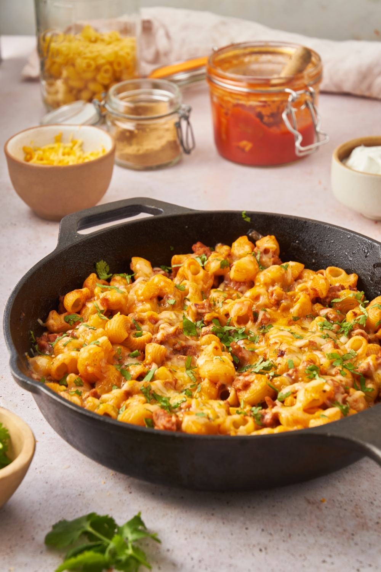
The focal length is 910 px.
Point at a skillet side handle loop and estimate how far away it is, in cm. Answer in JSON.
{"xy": [111, 216], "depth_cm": 69.9}
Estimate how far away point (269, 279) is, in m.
0.66
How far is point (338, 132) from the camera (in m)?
0.97
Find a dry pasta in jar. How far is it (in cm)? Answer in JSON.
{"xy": [84, 63], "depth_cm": 92.0}
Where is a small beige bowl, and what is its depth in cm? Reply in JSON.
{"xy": [60, 179], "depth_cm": 78.2}
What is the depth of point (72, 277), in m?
0.67
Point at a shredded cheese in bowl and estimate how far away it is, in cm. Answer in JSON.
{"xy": [60, 153], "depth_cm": 81.6}
